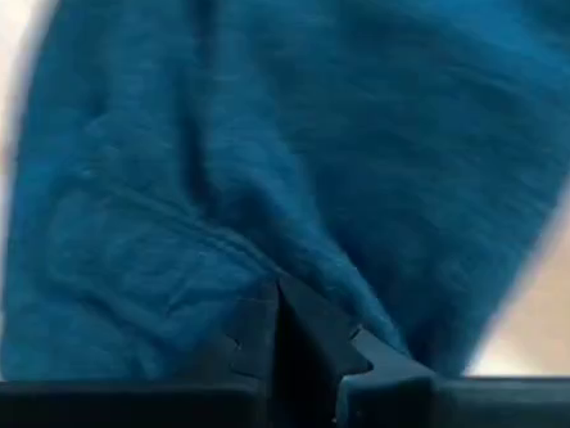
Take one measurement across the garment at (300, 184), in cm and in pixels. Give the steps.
Actual span ≈ 18.0 cm
Edge pixels: (13, 184), (564, 184)
Span in pixels = 564 - 13 = 551 px
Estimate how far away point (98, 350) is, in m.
0.14
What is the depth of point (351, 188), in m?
0.12
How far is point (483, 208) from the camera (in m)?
0.11
